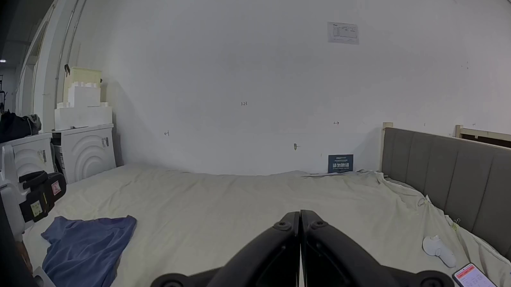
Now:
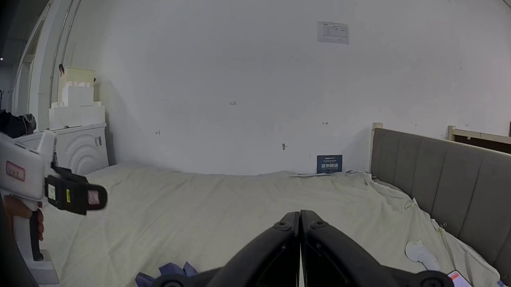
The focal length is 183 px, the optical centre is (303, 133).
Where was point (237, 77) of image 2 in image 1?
[248, 77]
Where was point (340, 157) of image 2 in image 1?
[351, 156]
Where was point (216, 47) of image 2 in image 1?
[226, 47]
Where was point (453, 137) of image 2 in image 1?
[461, 136]
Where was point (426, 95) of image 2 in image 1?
[434, 95]
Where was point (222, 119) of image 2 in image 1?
[233, 119]
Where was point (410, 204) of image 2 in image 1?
[423, 202]
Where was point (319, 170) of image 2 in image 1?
[331, 170]
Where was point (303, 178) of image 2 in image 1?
[316, 177]
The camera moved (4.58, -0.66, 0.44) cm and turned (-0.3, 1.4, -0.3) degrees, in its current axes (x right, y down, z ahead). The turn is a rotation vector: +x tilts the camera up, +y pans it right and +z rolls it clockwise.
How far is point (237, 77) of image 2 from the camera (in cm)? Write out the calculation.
In image 1: (248, 77)
Lens distortion: too large to triangulate
Depth ≈ 112.0 cm
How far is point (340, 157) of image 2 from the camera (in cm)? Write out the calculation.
In image 1: (351, 156)
Lens distortion: small
Corrected for the turn = (351, 156) rotated by (0.3, -1.4, 0.3) degrees = (346, 155)
Shift in x = 346 - 340 = 6 px, too small to triangulate
Depth ≈ 123.1 cm
